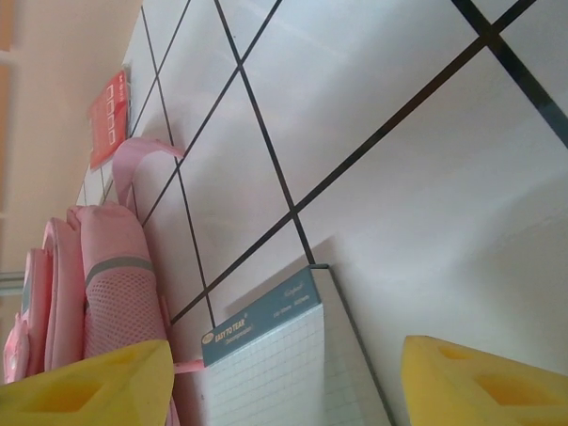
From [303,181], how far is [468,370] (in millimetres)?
112

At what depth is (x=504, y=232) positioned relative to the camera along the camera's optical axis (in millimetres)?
103

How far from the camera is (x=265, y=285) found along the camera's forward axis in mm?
189

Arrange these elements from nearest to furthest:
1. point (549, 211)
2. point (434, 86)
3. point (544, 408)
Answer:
1. point (544, 408)
2. point (549, 211)
3. point (434, 86)

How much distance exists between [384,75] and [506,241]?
7.2cm

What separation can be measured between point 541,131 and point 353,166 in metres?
0.064

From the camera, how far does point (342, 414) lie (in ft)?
0.423

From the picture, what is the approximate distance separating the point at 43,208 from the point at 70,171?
0.119 m

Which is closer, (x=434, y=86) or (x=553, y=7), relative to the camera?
(x=553, y=7)

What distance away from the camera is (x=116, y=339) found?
240 mm

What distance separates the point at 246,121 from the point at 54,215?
0.617 meters

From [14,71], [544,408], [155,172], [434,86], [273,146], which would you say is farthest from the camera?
[14,71]

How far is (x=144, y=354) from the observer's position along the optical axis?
8.0 cm

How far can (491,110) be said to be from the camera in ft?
0.353

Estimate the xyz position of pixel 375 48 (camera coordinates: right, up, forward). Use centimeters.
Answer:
(3.4, 6.2, 14.1)

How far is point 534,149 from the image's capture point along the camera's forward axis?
0.099 m

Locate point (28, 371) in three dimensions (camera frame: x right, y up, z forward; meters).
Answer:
(-0.184, -0.114, 0.259)

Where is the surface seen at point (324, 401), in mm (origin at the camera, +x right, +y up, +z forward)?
(15, -69, 135)

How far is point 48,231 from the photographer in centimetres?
34.1

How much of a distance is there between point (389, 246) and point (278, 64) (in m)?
0.110

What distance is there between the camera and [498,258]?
0.104m

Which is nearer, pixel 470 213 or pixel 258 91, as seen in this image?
pixel 470 213
